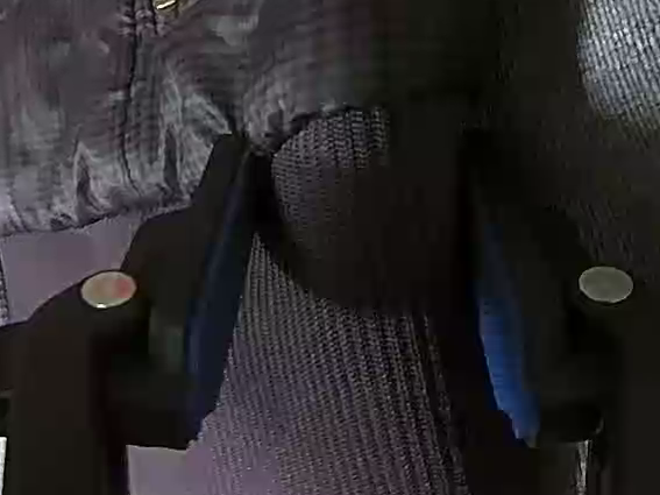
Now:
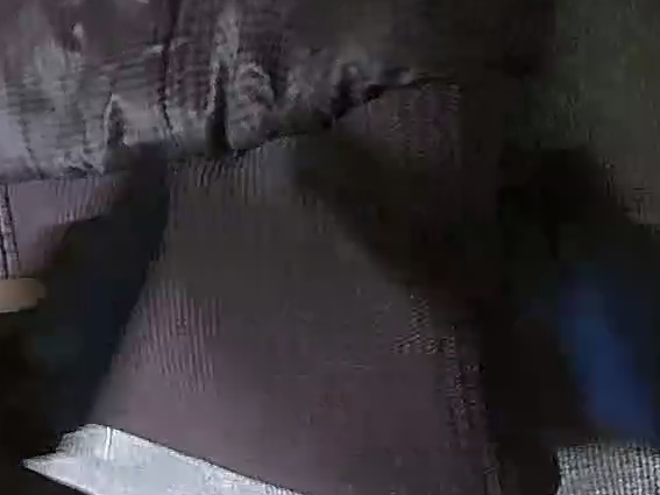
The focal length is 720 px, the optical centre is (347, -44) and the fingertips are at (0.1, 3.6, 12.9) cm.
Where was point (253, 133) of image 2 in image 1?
[203, 173]
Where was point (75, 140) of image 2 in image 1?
[53, 191]
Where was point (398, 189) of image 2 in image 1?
[334, 221]
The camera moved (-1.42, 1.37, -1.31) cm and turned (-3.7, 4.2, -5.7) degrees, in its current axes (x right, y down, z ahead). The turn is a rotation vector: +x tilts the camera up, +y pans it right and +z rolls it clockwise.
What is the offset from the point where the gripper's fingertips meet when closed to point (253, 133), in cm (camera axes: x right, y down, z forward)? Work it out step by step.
In image 1: (203, 173)
Lens distortion: too large to triangulate
Depth by eye ~ 11.3 cm
Right of the camera = (x - centre x) * depth / focal length = (253 - 347) * 11.3 / 720 = -1.5 cm
Down from the camera = (y - centre y) * depth / focal length = (133 - (-44)) * 11.3 / 720 = 2.8 cm
Offset = (right, down, depth) - fingertips = (-1.5, 2.8, 11.3) - (0.1, 3.6, 12.9) = (-1.6, -0.8, -1.6) cm
Would closing now pinch that exact spot? maybe
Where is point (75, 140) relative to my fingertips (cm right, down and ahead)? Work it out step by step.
In image 1: (53, 191)
Lens distortion: too large to triangulate
Depth by eye ~ 13.6 cm
Right of the camera ~ -5.6 cm
Down from the camera ~ 3.7 cm
Offset = (right, down, depth) - fingertips = (-5.6, 3.7, 13.6) - (0.1, 3.6, 12.9) = (-5.7, 0.1, 0.7) cm
Would closing now pinch that exact spot? no
